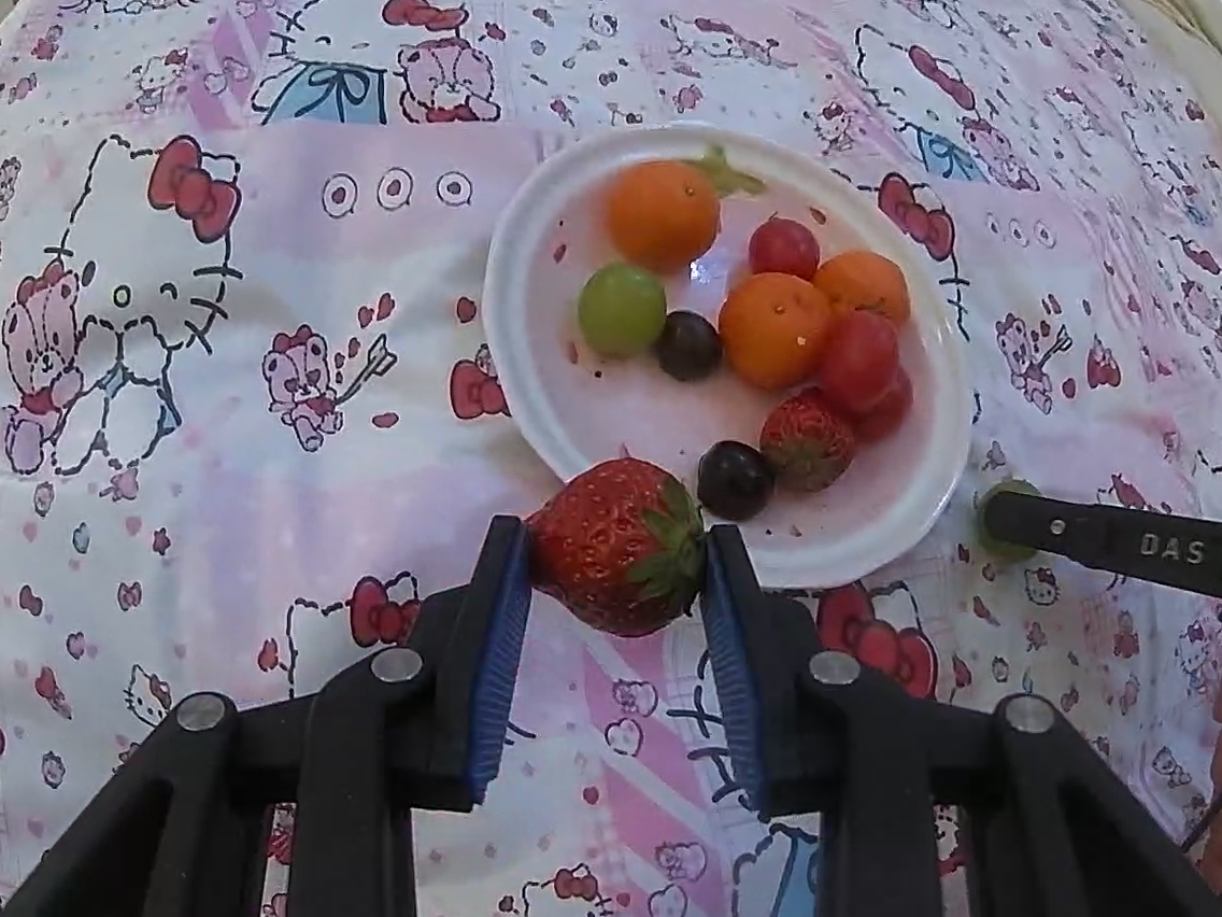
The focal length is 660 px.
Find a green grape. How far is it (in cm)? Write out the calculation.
Location: (622, 310)
Edge pixels: (621, 262), (621, 360)
Span in pixels = 360 - 262 = 98 px
True span ≈ 3.4 cm
Depth = focal length × true span / span in pixels = 660 × 3.4 / 98 = 22.9 cm
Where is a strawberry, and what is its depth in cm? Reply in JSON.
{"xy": [808, 441], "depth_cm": 21.4}
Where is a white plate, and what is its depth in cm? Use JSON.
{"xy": [526, 284], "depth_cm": 22.7}
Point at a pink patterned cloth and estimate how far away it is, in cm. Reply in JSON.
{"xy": [176, 327], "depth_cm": 19.6}
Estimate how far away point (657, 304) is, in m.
0.234
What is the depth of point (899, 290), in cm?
24.5
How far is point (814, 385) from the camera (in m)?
0.232
